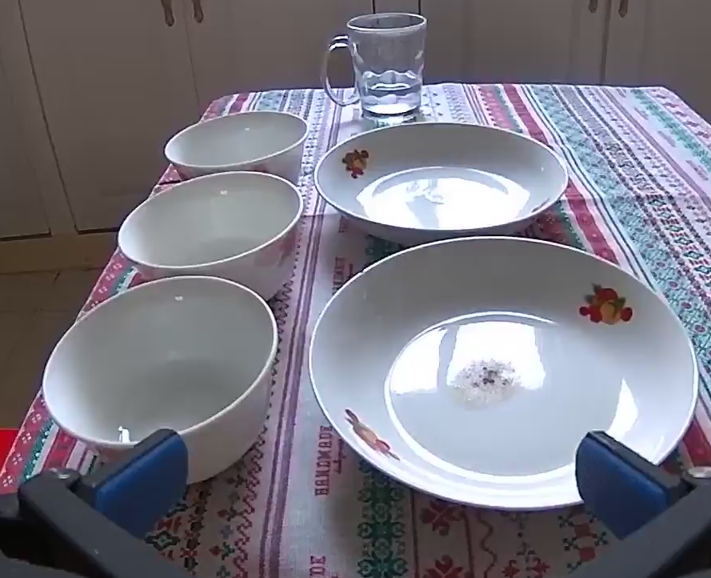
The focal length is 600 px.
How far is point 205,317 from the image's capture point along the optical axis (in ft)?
0.944

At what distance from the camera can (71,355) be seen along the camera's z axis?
0.260 meters

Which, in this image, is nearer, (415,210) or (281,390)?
(281,390)

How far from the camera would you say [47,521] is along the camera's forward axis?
0.245 feet

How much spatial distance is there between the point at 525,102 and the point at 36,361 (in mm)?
1097

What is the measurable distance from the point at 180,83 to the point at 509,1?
2.216ft

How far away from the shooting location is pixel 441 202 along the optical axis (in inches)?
17.22

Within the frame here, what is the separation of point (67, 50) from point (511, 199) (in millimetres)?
1066

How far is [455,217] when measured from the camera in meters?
0.418

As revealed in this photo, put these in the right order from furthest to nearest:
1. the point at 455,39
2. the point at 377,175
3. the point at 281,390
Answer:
the point at 455,39, the point at 377,175, the point at 281,390

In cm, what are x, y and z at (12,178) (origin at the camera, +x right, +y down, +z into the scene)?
(-83.3, -26.7, 125.7)

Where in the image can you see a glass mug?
(385, 65)

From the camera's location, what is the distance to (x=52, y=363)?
0.812ft

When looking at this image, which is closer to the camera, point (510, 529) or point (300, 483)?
point (510, 529)

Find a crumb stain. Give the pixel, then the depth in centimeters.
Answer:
[501,369], 29.5 centimeters

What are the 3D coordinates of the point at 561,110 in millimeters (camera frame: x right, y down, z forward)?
(218, -192, 591)

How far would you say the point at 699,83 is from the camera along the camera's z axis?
3.536 feet

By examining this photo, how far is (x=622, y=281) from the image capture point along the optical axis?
299mm

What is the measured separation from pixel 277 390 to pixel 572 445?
0.146m

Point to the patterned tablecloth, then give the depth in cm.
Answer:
[653,173], 46.5 cm
